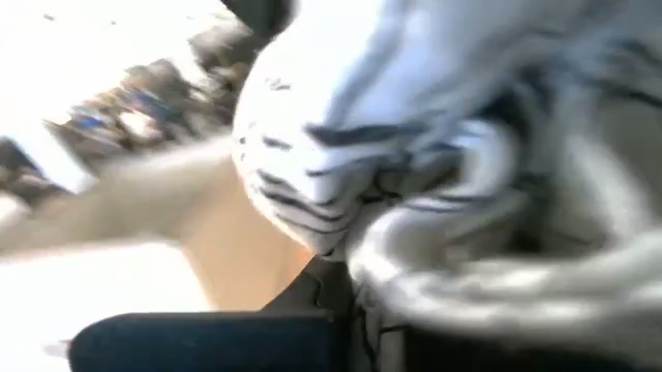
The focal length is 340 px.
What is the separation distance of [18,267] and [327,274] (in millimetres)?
357

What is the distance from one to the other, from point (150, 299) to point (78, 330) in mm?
99

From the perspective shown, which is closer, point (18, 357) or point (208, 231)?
point (208, 231)

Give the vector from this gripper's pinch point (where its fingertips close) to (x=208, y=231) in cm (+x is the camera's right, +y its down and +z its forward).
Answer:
(-12.3, 2.0, 19.3)

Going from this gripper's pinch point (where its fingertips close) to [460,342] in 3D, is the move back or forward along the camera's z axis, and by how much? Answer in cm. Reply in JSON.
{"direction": "back", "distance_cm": 6.3}

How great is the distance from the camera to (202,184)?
0.535m

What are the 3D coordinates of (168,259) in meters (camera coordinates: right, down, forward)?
(-0.136, 0.058, 0.275)

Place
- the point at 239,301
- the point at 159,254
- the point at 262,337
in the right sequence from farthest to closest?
the point at 239,301, the point at 159,254, the point at 262,337

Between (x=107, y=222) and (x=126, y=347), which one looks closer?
(x=126, y=347)

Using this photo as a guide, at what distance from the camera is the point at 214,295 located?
0.297m

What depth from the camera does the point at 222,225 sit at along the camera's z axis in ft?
1.084

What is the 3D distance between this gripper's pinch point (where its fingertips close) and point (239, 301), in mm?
261

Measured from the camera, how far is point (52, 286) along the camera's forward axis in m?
0.299

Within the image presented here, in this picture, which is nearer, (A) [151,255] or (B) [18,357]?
(A) [151,255]

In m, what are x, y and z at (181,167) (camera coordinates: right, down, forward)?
(-0.241, -0.034, 0.530)

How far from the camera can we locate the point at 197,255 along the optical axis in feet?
0.925

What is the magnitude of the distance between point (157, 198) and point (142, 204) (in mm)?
30

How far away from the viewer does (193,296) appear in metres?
0.295

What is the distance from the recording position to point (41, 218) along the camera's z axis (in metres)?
0.433

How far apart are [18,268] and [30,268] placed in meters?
0.013

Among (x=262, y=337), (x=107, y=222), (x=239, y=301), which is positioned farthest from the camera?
(x=107, y=222)

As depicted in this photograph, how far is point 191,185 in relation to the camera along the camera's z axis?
53.6 centimetres

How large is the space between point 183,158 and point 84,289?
0.876 feet

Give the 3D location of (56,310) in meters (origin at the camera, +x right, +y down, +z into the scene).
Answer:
(-0.263, 0.115, 0.315)

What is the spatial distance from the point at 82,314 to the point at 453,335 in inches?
15.09

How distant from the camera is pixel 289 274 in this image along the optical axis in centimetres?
47.5
